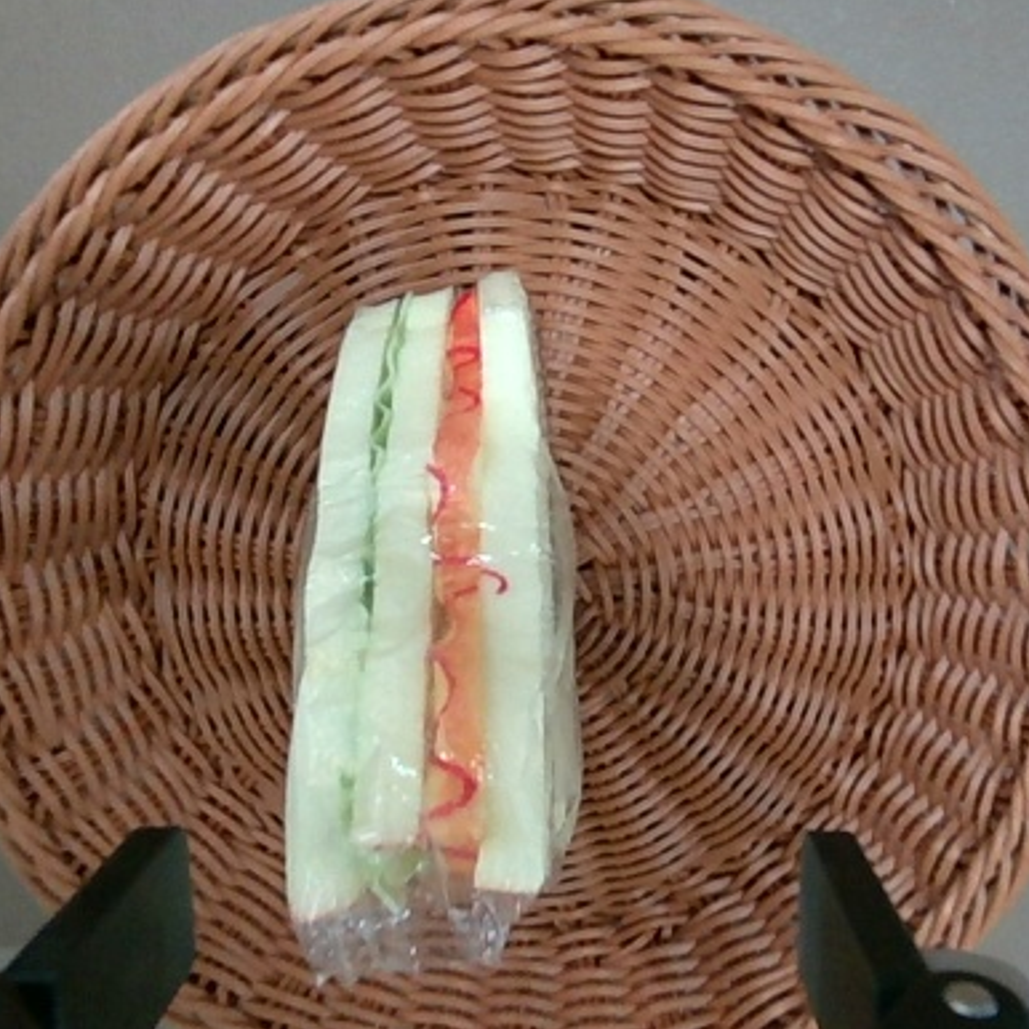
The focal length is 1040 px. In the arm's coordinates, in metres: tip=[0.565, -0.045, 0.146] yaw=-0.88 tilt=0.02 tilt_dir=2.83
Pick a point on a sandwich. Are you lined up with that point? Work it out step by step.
Sandwich: pixel (433, 635)
Where the gripper would land: (515, 773)
Offset right in the picture ≈ -0.017 m
Offset up in the picture ≈ 0.022 m
Picture right, in the arm's axes = (cos(yaw), sin(yaw)) = (cos(-0.88), sin(-0.88)) = (0.637, -0.771)
Picture up, in the arm's axes = (-sin(yaw), cos(yaw)) = (0.771, 0.637)
Move = offset right · picture right + offset up · picture up = -0.017 · (0.637, -0.771) + 0.022 · (0.771, 0.637) = (0.006, 0.027) m
New position = tip + move = (0.565, -0.045) + (0.006, 0.027) = (0.571, -0.018) m
Length of the move = √(0.006² + 0.027²) = 0.028 m
Lined up (within 0.02 m)? 0.028 ≥ 0.02, so no
